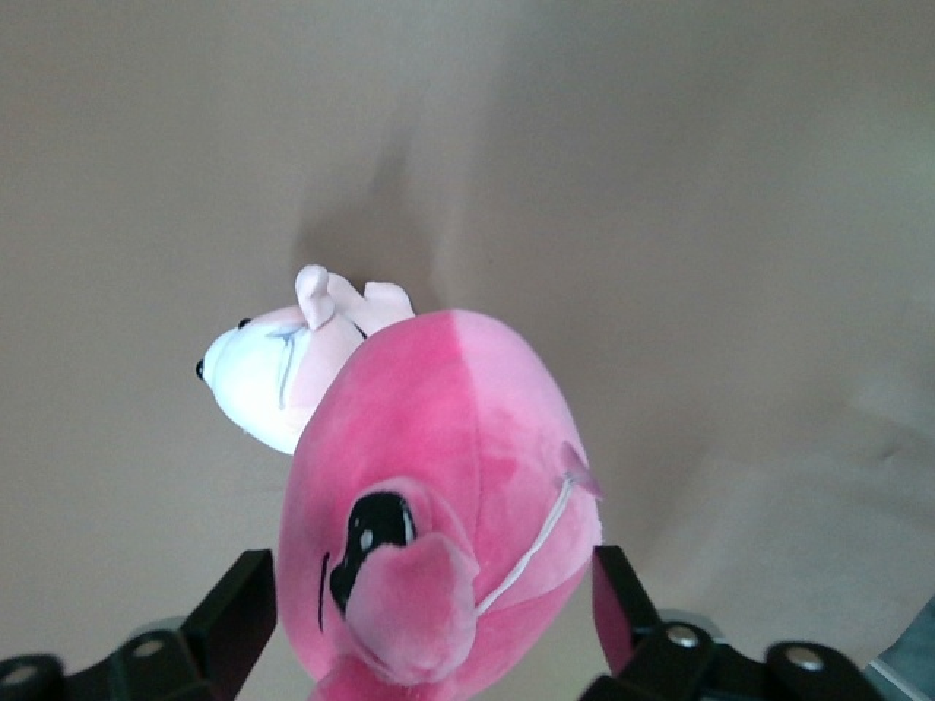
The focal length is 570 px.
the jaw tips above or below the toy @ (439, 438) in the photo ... below
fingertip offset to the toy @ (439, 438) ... right by 0.002 m, up by 0.038 m, back by 0.009 m
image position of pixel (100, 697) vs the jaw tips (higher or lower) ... lower
